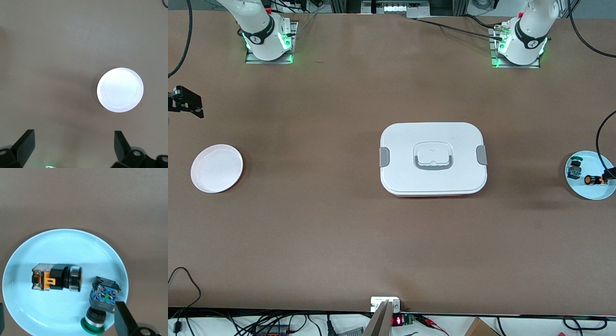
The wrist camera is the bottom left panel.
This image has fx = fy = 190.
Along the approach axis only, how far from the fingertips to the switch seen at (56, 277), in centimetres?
Estimated 8.3 cm.
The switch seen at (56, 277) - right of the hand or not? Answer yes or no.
no
